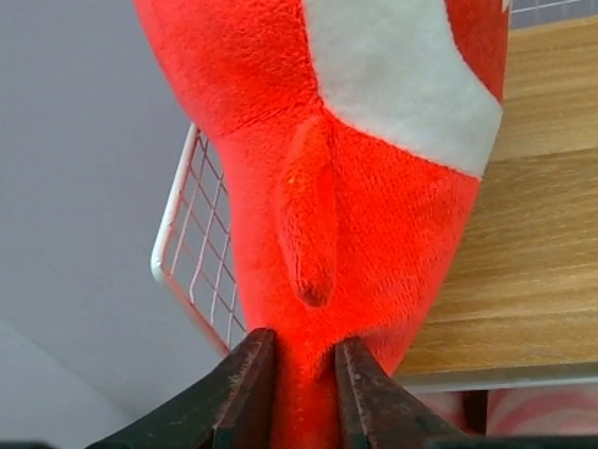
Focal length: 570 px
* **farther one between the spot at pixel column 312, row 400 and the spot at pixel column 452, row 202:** spot at pixel column 452, row 202
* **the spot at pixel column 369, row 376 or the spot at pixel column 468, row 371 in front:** spot at pixel column 369, row 376
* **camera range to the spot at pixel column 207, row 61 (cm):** 12
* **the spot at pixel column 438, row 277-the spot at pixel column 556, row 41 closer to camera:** spot at pixel column 438, row 277
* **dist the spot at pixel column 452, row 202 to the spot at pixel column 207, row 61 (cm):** 6
